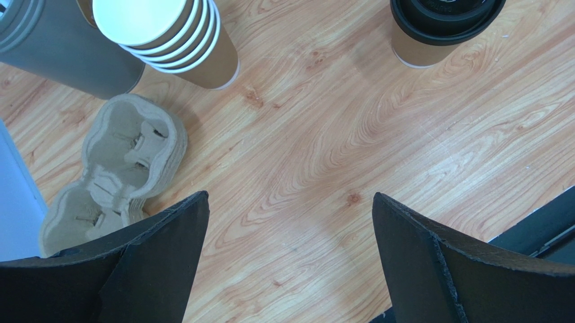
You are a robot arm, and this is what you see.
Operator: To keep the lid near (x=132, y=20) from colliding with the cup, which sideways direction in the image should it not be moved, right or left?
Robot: Right
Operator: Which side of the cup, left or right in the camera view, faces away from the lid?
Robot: Right
